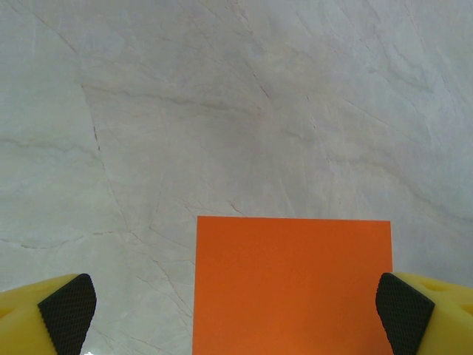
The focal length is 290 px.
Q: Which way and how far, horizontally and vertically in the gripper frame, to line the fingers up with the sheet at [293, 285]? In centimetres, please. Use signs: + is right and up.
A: [5.0, -11.2]
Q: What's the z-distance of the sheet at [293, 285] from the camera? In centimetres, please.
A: 23.9
